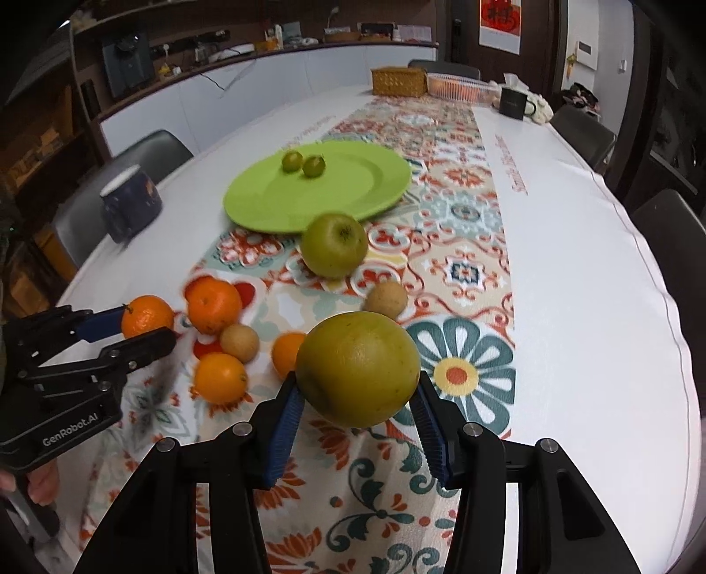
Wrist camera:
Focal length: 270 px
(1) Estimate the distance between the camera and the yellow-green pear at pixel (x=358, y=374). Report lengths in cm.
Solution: 8.6 cm
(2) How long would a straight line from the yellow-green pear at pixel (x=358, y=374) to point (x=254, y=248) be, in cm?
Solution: 19.7 cm
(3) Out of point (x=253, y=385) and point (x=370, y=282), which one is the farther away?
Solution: Point (x=370, y=282)
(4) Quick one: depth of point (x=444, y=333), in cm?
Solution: 17.7 cm
